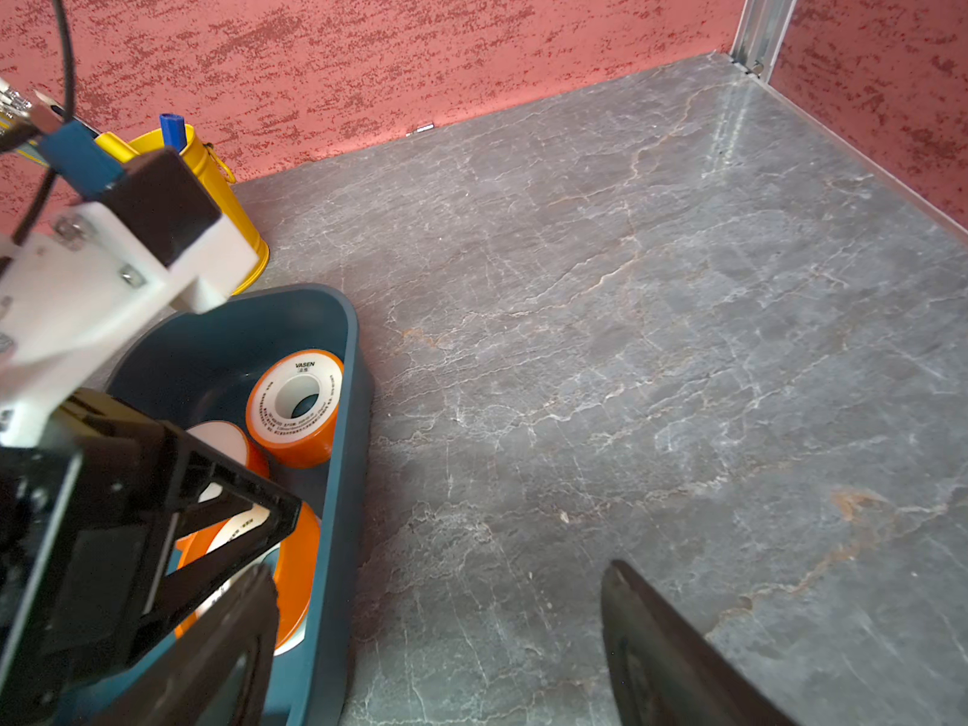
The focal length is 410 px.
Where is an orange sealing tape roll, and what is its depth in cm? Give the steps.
Pixel: (296, 434)
Opposite edges: (284, 463), (302, 351)
Apparent size = √((302 − 284)² + (463 − 351)²) = 113 px
Actual size ≈ 7.2 cm
Depth = focal length × actual size ÷ apparent size = 410 × 7.2 ÷ 113 = 26.1 cm
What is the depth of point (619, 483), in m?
0.22
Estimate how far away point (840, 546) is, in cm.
18.1
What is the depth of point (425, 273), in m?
0.35
